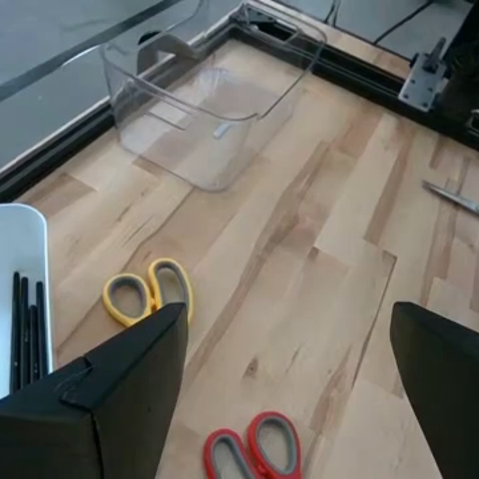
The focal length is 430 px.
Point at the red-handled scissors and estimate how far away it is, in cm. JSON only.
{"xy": [257, 458], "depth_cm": 31.1}
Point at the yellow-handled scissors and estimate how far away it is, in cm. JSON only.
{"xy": [168, 290], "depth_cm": 38.9}
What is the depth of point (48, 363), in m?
0.279
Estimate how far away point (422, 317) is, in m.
0.095
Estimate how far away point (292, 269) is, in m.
0.435
